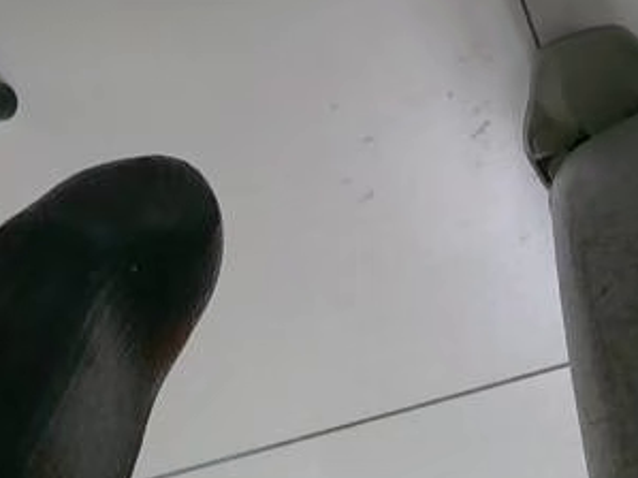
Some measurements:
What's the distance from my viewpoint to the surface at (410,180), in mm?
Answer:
About 605 millimetres.
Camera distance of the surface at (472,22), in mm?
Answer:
About 560 millimetres.
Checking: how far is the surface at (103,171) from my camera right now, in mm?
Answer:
About 93 millimetres.
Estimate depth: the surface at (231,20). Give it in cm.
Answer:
About 59.3 centimetres.
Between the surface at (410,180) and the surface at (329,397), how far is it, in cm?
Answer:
About 18.5 centimetres.
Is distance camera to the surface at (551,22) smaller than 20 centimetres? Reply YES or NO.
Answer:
NO.
